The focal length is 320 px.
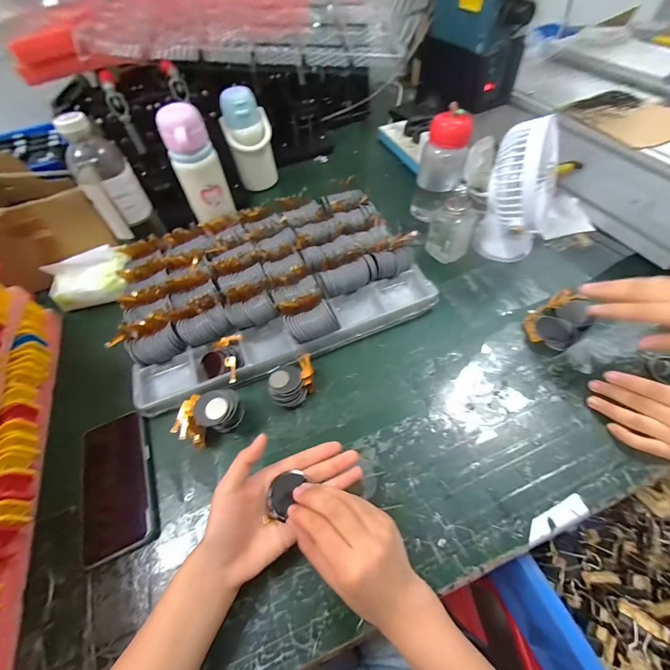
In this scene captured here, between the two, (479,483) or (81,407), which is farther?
(81,407)

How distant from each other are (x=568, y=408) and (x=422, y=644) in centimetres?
29.8

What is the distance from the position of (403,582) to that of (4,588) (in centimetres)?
38.9

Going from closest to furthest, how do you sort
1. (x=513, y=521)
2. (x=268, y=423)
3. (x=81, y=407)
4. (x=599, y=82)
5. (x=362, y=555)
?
(x=362, y=555)
(x=513, y=521)
(x=268, y=423)
(x=81, y=407)
(x=599, y=82)

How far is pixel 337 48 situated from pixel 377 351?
0.462m

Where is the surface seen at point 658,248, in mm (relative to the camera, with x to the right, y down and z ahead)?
(478, -128, 474)

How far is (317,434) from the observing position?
0.401 m

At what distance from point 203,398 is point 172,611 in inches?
7.56

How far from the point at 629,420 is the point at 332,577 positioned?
35.8 cm

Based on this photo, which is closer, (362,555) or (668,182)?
(362,555)

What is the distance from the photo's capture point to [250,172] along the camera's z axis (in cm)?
68.2

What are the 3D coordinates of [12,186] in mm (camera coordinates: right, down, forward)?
(-625, -289, 623)

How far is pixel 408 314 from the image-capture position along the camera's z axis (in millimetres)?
476

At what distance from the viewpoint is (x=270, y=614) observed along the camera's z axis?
305 millimetres

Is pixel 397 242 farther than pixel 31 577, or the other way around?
pixel 397 242

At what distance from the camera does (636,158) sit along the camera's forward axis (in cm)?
45.6

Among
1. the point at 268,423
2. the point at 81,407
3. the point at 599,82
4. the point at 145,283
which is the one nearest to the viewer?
the point at 268,423

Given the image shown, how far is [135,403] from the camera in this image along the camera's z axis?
1.385ft

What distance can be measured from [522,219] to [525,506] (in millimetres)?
353

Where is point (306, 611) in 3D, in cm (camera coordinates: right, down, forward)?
(-2.7, 26.3, 30.5)

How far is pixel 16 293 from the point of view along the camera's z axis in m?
0.498

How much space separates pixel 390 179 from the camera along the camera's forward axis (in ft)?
2.448

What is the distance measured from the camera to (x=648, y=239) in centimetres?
48.1
